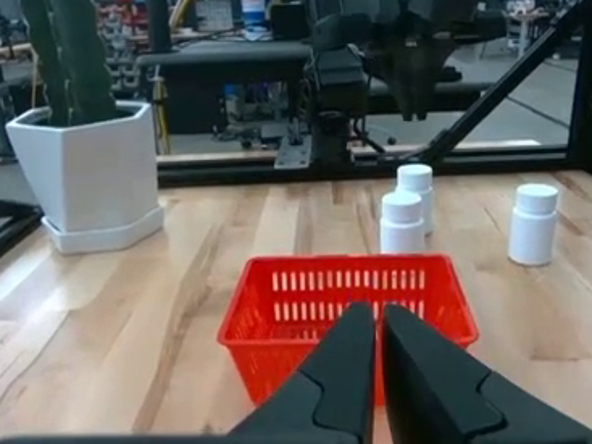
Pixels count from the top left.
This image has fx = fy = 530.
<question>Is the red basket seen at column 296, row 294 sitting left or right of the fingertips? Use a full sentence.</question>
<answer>Relative to the end effector, the red basket seen at column 296, row 294 falls on the left.</answer>
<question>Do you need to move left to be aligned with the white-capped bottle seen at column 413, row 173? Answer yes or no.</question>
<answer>no</answer>
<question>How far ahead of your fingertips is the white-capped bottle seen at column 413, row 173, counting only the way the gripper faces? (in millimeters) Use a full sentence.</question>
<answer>For the fingertips to be even with the white-capped bottle seen at column 413, row 173, the arm must advance 418mm.</answer>
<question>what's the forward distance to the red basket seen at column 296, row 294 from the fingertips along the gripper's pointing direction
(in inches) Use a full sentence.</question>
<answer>Counting only the direction the gripper points, the red basket seen at column 296, row 294 is ahead of the jaw tips by 10.3in.</answer>
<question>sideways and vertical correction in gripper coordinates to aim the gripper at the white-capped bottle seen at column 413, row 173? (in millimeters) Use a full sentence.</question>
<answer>The alignment correction needed for the white-capped bottle seen at column 413, row 173 in the gripper's own frame is 71mm right and 64mm down.</answer>
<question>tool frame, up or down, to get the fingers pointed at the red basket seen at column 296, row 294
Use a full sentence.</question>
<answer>To aim directly at the red basket seen at column 296, row 294, the end effector must shift, in its own frame, down.</answer>
